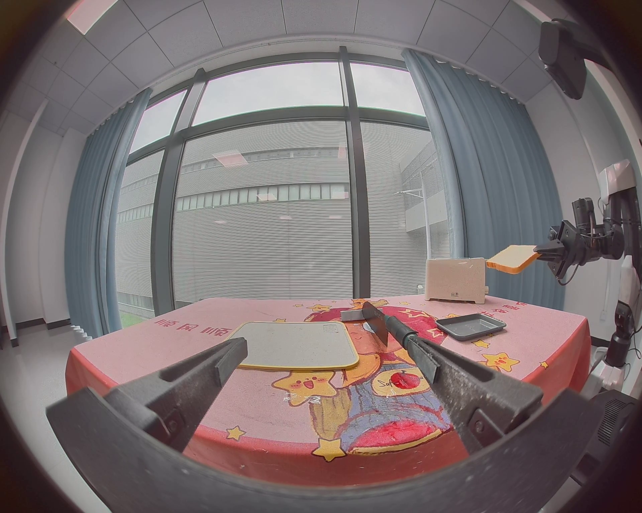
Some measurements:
(1) Need to know if the spot at <354, 194> is further from the camera than the spot at <410, 384>. Write 1 for yes and 0 for no.
Solution: 1
(2) Does the spot at <389, 228> lie beyond 200 cm of the camera? Write 1 for yes and 0 for no.
Solution: 0
(3) dist the spot at <395, 205> to the spot at <351, 395>, in cm?
Solution: 110.8
(4) What's the depth of the spot at <395, 205> in this frame, in cm?
Solution: 106.2
(5) So how far is the spot at <354, 183> from the spot at <401, 185>, in cm?
Solution: 34.9
